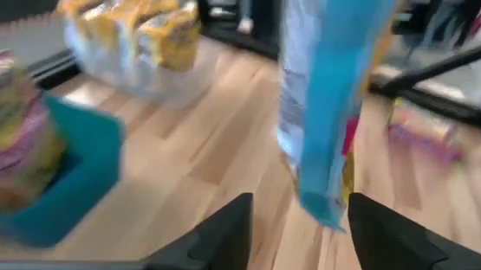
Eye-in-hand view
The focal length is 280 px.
(1) What's the approach distance from the fingertips to the packet at [31, 143]?
Solution: approximately 14.1 cm
